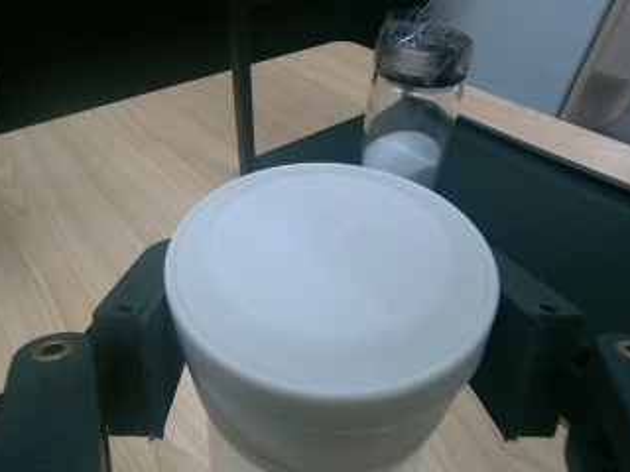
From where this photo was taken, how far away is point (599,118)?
about 185.3cm

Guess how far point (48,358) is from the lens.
about 6.1cm

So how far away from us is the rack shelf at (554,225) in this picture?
about 35.5cm

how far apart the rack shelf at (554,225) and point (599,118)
about 184.9cm

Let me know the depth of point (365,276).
about 7.6cm

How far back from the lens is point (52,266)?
about 30.9cm

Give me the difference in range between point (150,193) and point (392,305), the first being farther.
about 31.0cm

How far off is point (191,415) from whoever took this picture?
about 23.6cm

